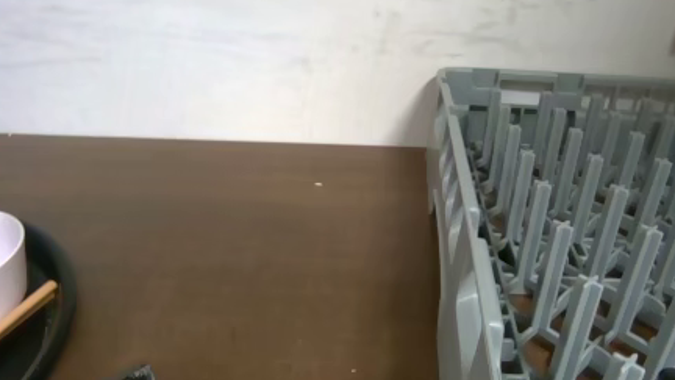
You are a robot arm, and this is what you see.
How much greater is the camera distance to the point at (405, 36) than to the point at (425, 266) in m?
0.15 metres.
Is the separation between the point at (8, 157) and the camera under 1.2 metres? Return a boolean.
True
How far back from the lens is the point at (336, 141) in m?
0.62 metres.
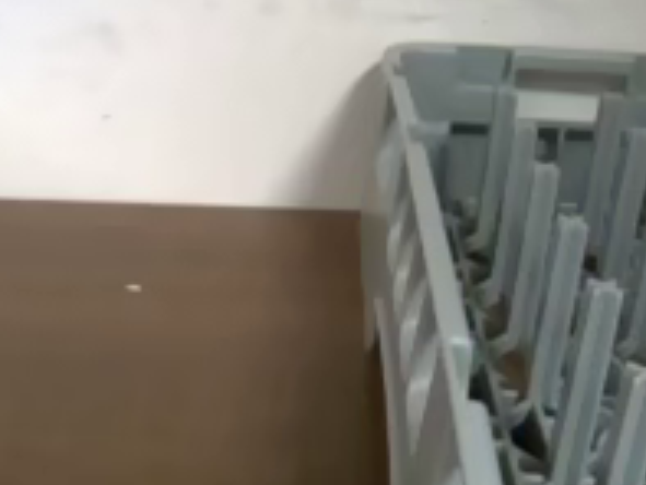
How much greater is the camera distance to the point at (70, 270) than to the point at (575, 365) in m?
0.18 metres.
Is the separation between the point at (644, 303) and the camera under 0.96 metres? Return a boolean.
True
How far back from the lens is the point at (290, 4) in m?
0.58 metres.
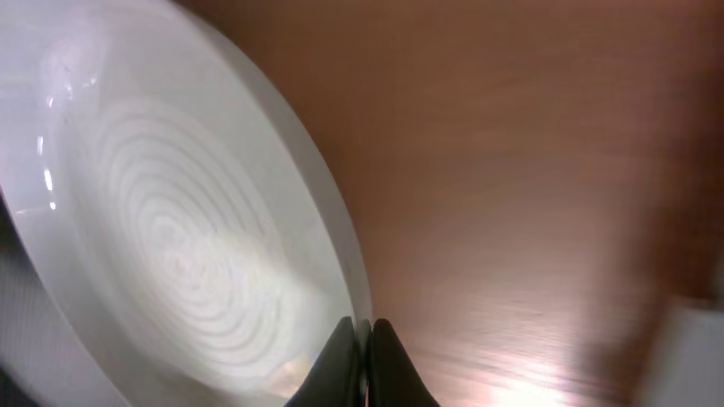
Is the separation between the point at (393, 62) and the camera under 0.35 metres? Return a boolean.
True
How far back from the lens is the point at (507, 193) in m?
0.25 metres.
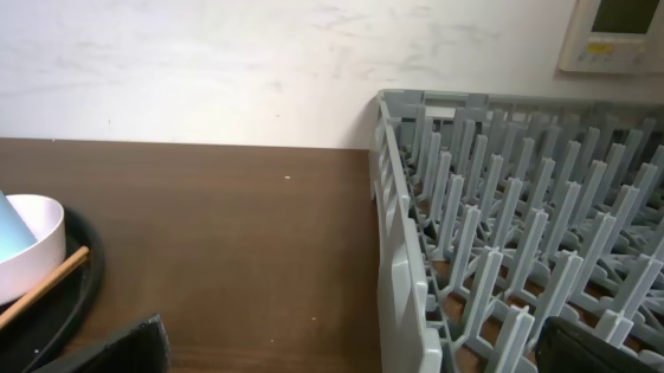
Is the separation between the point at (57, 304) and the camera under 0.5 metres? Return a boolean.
True
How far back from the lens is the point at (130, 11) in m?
0.54 metres.
